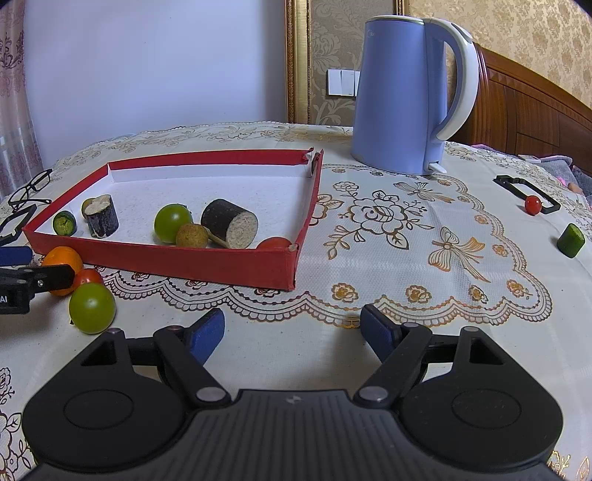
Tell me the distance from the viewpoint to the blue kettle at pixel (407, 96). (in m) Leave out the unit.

0.299

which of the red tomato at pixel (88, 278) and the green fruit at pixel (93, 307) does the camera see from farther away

red tomato

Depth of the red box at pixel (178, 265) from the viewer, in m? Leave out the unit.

0.179

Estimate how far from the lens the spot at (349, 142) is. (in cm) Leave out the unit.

47.5

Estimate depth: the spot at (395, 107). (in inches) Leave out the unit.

12.3

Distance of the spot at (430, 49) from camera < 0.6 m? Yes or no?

yes

